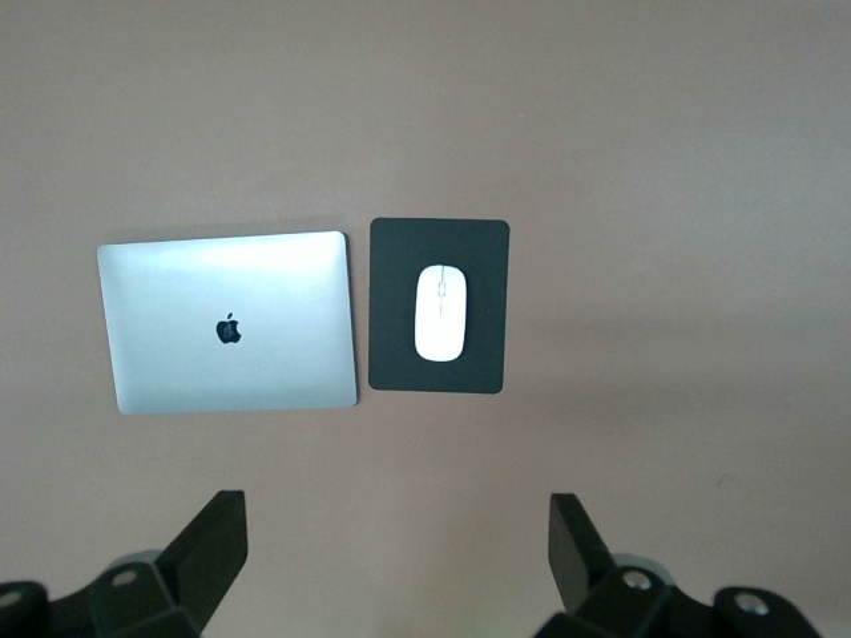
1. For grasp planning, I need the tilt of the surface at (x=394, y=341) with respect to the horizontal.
0°
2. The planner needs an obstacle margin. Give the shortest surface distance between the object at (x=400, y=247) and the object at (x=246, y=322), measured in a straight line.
1.6 cm
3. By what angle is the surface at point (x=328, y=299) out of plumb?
89°
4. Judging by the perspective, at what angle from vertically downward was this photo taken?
7°
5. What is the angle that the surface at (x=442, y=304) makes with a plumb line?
85°
